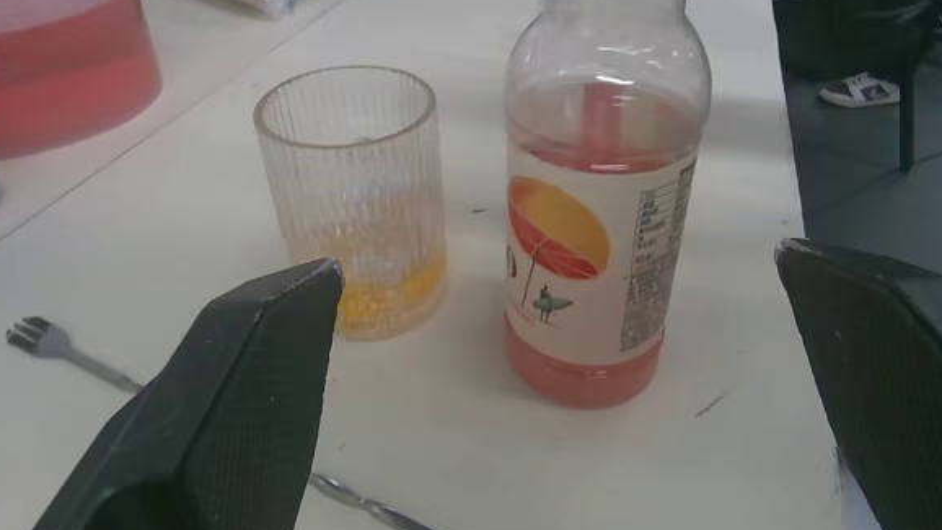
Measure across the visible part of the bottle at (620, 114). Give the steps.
True size: about 5.7 cm
Endpoints: (507, 114), (706, 114)
Size in the image = 706 - 507 = 199 px
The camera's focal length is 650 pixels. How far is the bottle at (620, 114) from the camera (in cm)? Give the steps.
Depth = focal length * true size / size in the image = 650 * 5.7 / 199 = 18.6 cm
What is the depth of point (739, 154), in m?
0.38
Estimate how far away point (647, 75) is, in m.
0.18
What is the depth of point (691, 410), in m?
0.23
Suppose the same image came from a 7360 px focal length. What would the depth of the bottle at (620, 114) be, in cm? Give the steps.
Depth = focal length * true size / size in the image = 7360 * 5.7 / 199 = 210.8 cm
